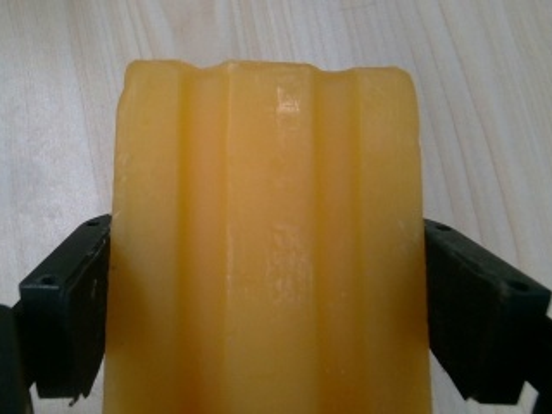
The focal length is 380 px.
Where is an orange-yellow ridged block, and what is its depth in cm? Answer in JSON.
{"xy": [268, 313], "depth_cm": 7.6}
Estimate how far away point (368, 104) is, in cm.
8.2
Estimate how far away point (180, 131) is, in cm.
8.2
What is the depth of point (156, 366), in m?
0.078
